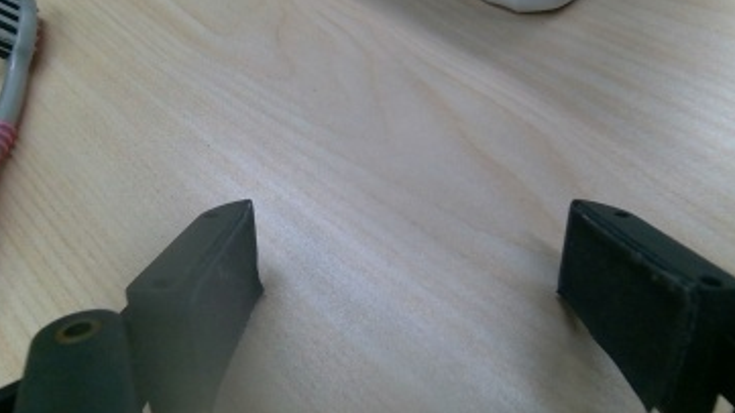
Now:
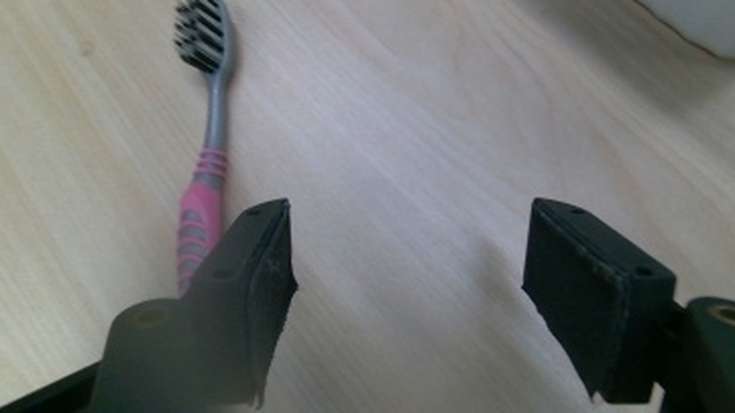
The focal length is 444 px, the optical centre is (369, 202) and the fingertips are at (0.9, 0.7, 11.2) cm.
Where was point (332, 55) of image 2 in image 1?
[154, 39]
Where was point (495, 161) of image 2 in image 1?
[316, 112]
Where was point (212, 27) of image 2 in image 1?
[5, 12]
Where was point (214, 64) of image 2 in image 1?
[7, 45]
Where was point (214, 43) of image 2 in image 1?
[7, 26]
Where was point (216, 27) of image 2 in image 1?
[11, 13]
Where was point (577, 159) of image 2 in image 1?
[399, 103]
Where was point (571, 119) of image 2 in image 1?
[390, 70]
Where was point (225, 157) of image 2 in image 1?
[14, 130]
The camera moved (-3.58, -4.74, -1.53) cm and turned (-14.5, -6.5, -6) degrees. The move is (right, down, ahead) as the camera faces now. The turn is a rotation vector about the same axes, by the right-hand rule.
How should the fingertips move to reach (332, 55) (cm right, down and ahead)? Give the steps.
In image 1: (154, 39)
Lens distortion: small
With the camera's turn undone = (154, 39) rotated by (14.5, 6.5, 6) degrees = (213, -115)
Disparity in y = -115 − 55 = -170 px
Pixels from centre = -115 − 202 = -317 px
Depth = (focal length × move down − pixels from centre × move ahead) ÷ disparity = (444 × (-4.74) − (-317) × (-1.53)) ÷ (-170) = (-2104.56 − 485.01) ÷ (-170) = -2589.57 ÷ (-170) = 15.2 cm
Right of the camera = (x − centre x) × depth ÷ focal length = (332 − 369) × 15.2 ÷ 444 = -1.3 cm
Down from the camera = (y − centre y) × depth ÷ focal length = (55 − 202) × 15.2 ÷ 444 = -5.0 cm
Offset = (right, down, depth) − fingertips = (-1.3, -5.0, 15.2) − (0.9, 0.7, 11.2) = (-2.2, -5.7, 4.0) cm
Between the fingers? no
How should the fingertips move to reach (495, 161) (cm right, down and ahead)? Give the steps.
In image 1: (316, 112)
Lens distortion: small
With the camera's turn undone = (316, 112) rotated by (14.5, 6.5, 6) degrees = (381, -16)
Disparity in y = -16 − 161 = -177 px
Pixels from centre = -16 − 202 = -218 px
Depth = (focal length × move down − pixels from centre × move ahead) ÷ disparity = (444 × (-4.74) − (-218) × (-1.53)) ÷ (-177) = (-2104.56 − 333.54) ÷ (-177) = -2438.1 ÷ (-177) = 13.8 cm
Right of the camera = (x − centre x) × depth ÷ focal length = (495 − 369) × 13.8 ÷ 444 = 3.9 cm
Down from the camera = (y − centre y) × depth ÷ focal length = (161 − 202) × 13.8 ÷ 444 = -1.3 cm
Offset = (right, down, depth) − fingertips = (3.9, -1.3, 13.8) − (0.9, 0.7, 11.2) = (3.0, -2.0, 2.6) cm
Between the fingers? no
